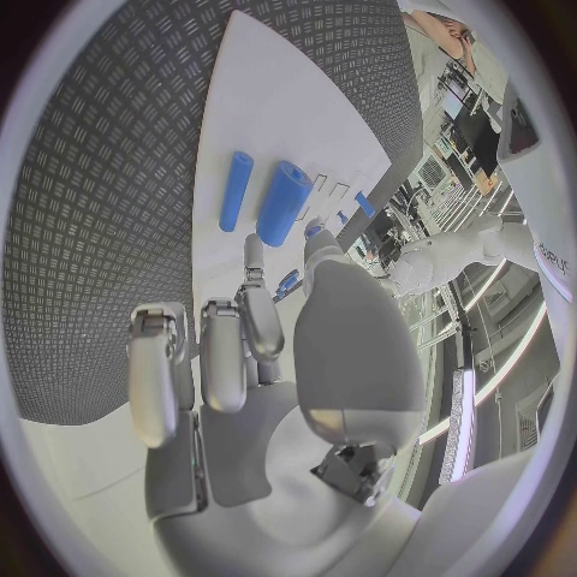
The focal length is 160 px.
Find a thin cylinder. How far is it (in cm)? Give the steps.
Position in the image: (235, 191)
Endpoints: (227, 230), (244, 153)
Size in pixels = √((244 - 227)² + (230 - 153)²) = 79 px
Physical size ≈ 4.8 cm
Distance from the camera = focal length · physical size / size in pixels = 160 · 4.8 / 79 = 9.7 cm
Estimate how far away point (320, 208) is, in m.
0.199
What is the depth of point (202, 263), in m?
0.153
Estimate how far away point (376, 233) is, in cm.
164.2
